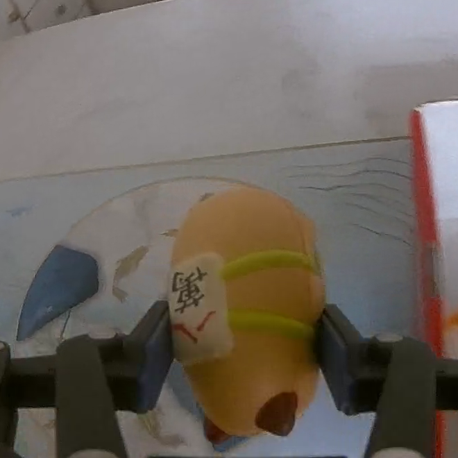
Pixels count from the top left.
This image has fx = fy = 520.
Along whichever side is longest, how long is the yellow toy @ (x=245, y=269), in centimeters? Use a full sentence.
The longest side of the yellow toy @ (x=245, y=269) is approximately 5.8 centimeters.
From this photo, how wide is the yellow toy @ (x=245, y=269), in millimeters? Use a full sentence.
The breadth of the yellow toy @ (x=245, y=269) is about 34 millimeters.
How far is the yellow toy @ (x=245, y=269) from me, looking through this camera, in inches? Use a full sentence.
In this image, the depth of the yellow toy @ (x=245, y=269) is roughly 4.4 inches.
